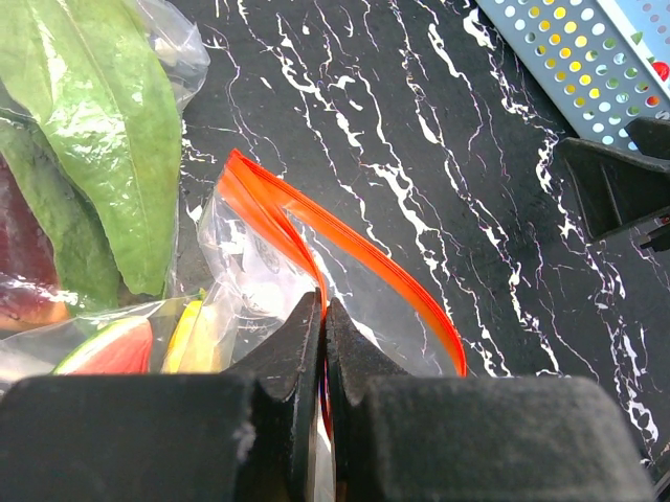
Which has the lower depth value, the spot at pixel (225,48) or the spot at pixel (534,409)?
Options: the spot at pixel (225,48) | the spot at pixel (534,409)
the spot at pixel (534,409)
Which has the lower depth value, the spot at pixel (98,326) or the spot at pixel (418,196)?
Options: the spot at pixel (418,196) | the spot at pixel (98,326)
the spot at pixel (98,326)
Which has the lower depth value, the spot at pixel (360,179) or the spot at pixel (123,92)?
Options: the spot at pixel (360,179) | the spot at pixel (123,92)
the spot at pixel (123,92)
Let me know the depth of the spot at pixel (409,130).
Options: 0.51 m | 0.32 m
0.32 m
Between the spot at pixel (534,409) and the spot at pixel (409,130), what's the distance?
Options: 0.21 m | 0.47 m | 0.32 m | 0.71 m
0.32 m
